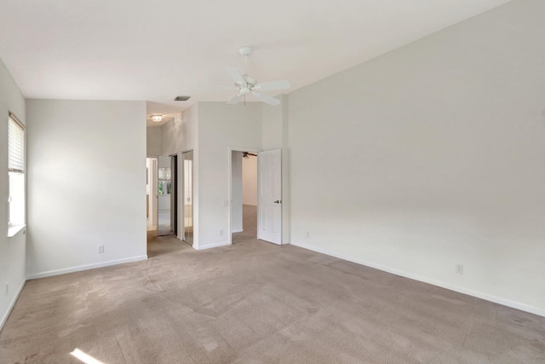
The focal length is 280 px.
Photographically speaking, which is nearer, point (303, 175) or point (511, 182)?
point (511, 182)

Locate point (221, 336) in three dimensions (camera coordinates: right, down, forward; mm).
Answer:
(-445, 1355, 2430)

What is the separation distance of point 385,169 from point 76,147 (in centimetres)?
471

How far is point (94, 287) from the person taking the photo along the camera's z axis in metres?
3.56

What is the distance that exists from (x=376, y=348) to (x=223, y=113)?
480cm

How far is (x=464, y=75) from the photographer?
10.8ft

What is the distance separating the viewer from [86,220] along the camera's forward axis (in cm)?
432

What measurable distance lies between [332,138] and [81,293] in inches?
170

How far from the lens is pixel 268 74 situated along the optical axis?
167 inches

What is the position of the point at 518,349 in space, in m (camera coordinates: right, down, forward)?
(1.99, 1.36, 2.24)

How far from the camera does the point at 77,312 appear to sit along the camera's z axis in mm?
2900

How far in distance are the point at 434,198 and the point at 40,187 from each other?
5.48 metres

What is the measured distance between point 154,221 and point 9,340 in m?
5.66

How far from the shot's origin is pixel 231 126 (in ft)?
19.1

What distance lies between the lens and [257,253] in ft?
16.9

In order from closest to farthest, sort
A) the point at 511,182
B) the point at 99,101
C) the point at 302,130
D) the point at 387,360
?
the point at 387,360
the point at 511,182
the point at 99,101
the point at 302,130

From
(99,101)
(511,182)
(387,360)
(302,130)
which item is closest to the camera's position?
(387,360)

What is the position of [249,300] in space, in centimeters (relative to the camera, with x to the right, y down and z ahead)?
(-26, 135, 316)

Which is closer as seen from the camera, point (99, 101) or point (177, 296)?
point (177, 296)

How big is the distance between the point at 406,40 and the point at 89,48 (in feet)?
12.4

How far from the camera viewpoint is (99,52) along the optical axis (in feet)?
9.53

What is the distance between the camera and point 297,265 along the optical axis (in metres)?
4.43
